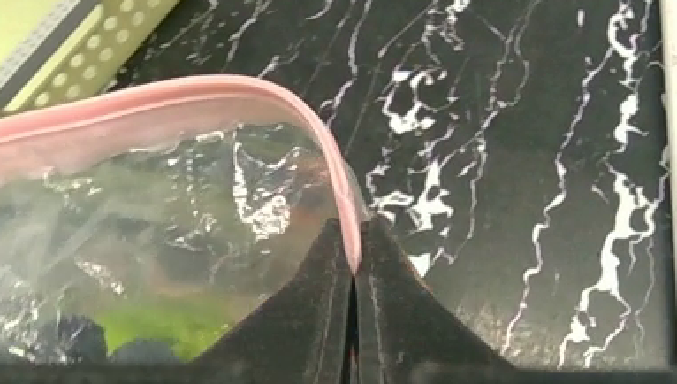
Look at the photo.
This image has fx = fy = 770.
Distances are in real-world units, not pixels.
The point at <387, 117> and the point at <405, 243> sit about 75 mm from each other.
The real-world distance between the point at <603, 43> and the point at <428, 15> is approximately 102 mm.
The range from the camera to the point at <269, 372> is 82 mm.
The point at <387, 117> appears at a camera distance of 436 mm.
